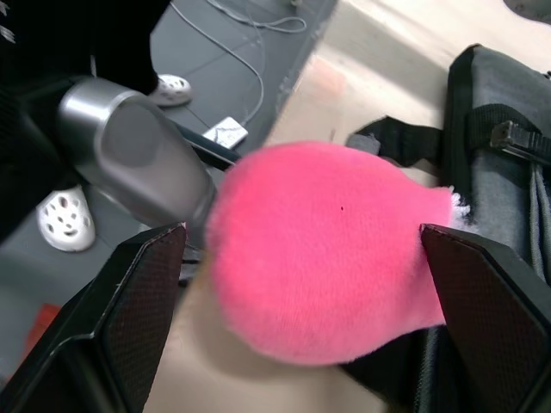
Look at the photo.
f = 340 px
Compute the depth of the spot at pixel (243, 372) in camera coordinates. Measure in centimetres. Depth: 10.8 cm.
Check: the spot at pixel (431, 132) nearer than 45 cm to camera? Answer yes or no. yes
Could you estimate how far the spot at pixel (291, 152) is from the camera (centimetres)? 11.0 cm.
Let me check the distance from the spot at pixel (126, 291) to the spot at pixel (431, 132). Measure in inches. Estimated: 8.1 in.
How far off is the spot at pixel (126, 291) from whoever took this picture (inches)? About 2.6 in.
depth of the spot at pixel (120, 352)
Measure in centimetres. I'd say 6.2 cm.
